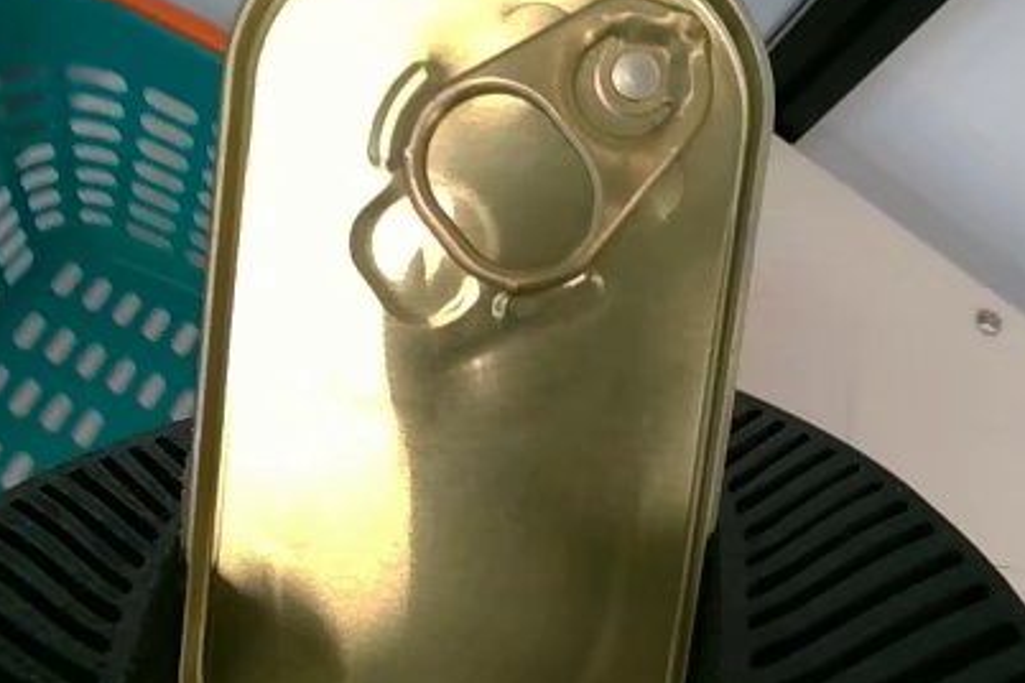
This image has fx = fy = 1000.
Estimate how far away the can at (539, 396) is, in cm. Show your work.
Physical span ≈ 5.2 cm
Opposite edges: (206, 349), (725, 423)
Span in pixels = sqrt((725 - 206)^2 + (423 - 349)^2) = 524 px
Depth = focal length * physical span / span in pixels = 1000 * 5.2 / 524 = 9.9 cm
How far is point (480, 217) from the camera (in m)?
0.096
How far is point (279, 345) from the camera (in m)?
0.098
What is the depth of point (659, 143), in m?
0.095
